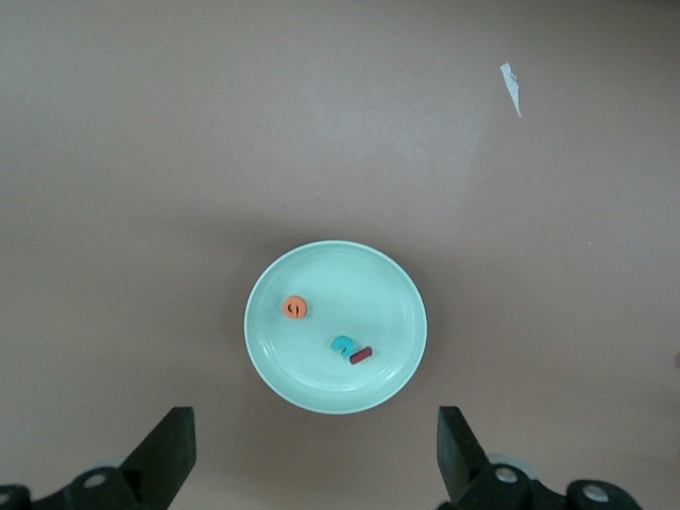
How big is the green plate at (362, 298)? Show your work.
True size ~ 19.7 cm
Opposite edges: (244, 327), (426, 327)
Apparent size = 426 - 244 = 182 px
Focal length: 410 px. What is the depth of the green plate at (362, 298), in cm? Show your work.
Depth = focal length * true size / apparent size = 410 * 19.7 / 182 = 44.4 cm
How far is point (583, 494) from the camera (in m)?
0.10
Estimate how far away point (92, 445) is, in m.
0.51
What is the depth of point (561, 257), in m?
0.45
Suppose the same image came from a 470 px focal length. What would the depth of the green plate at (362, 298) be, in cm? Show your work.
Depth = focal length * true size / apparent size = 470 * 19.7 / 182 = 50.9 cm
